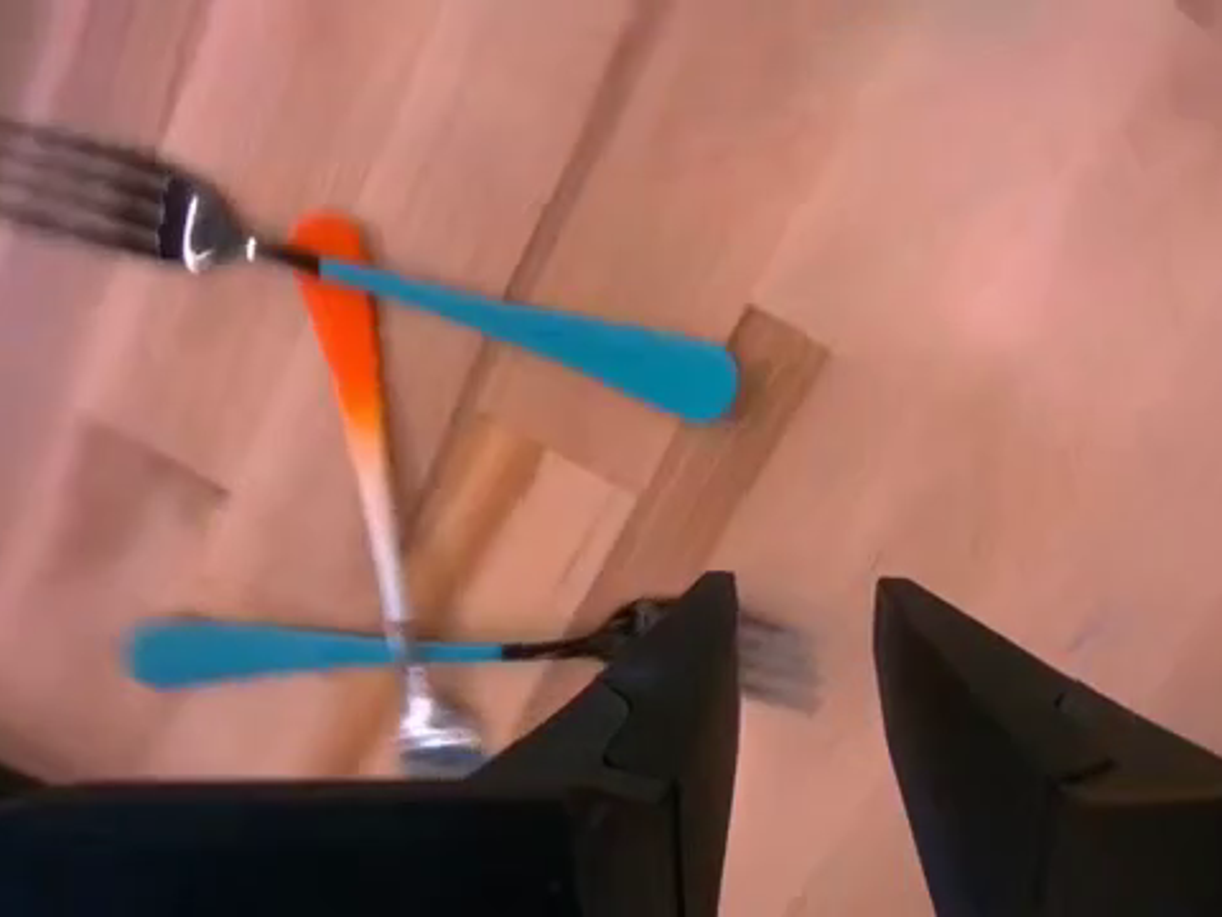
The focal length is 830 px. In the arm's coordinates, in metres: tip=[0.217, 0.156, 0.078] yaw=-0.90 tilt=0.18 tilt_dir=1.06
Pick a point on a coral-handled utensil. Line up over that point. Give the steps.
Coral-handled utensil: pixel (357, 411)
Where the gripper would land: (803, 482)
Gap right in the picture ≈ -0.104 m
Gap up in the picture ≈ 0.016 m
Picture right, in the arm's axes = (cos(yaw), sin(yaw)) = (cos(-0.90), sin(-0.90)) = (0.622, -0.783)
Picture up, in the arm's axes = (-sin(yaw), cos(yaw)) = (0.783, 0.622)
Move = gap right × picture right + gap up × picture up = -0.104 × (0.622, -0.783) + 0.016 × (0.783, 0.622) = (-0.052, 0.091) m
New position = tip + move = (0.217, 0.156) + (-0.052, 0.091) = (0.165, 0.247) m
Length of the move = √((-0.052)² + 0.091²) = 0.105 m
Lined up before moving (within 0.02 m)? 0.105 ≥ 0.02, so no
